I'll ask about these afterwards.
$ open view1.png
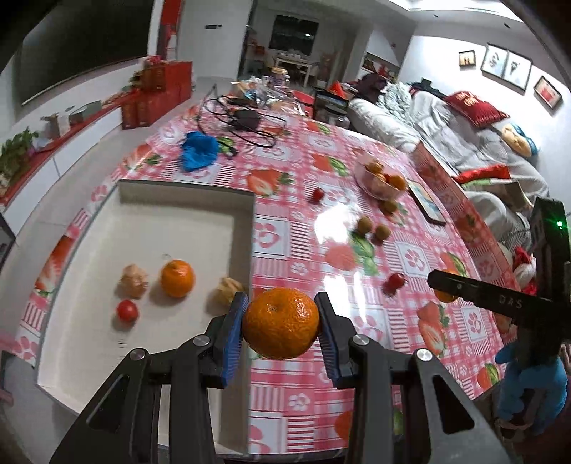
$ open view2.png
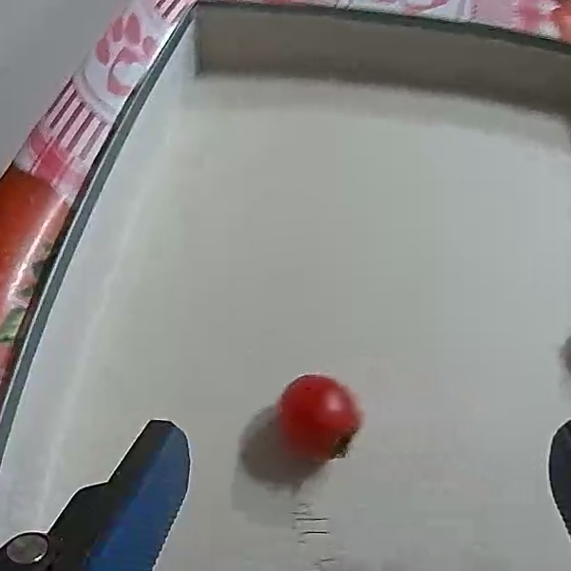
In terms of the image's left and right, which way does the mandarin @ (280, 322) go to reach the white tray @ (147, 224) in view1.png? left
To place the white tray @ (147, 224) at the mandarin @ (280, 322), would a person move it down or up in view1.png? down
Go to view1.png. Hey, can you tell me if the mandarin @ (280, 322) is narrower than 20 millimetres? no
